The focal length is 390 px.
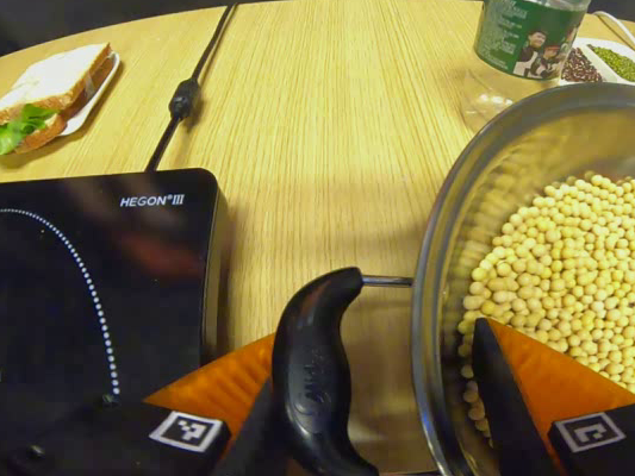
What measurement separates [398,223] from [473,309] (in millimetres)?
74

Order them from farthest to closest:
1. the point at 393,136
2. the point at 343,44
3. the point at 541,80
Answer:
the point at 343,44 > the point at 393,136 > the point at 541,80

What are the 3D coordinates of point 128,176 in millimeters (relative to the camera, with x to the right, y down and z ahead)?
(-102, -31, 181)

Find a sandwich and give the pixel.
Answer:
(37, 99)

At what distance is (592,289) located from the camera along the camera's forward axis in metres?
0.15

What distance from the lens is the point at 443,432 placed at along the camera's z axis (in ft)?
0.29

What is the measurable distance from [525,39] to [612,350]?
20.0 cm

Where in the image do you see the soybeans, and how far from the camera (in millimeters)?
(628,283), 149 millimeters

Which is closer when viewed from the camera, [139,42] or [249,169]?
[249,169]

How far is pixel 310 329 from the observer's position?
11.3 centimetres

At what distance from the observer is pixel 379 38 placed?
30.7 cm

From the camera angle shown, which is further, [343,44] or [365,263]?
[343,44]

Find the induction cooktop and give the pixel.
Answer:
(67, 283)

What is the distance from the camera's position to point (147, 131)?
258mm

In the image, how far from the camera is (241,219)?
219 millimetres

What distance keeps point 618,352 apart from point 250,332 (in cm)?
18.1

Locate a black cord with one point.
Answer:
(186, 93)

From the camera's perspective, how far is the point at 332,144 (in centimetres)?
24.3

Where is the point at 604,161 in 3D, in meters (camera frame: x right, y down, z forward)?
(0.170, -0.045, 0.172)

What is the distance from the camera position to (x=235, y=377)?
0.11 meters

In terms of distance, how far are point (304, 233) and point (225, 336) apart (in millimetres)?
77
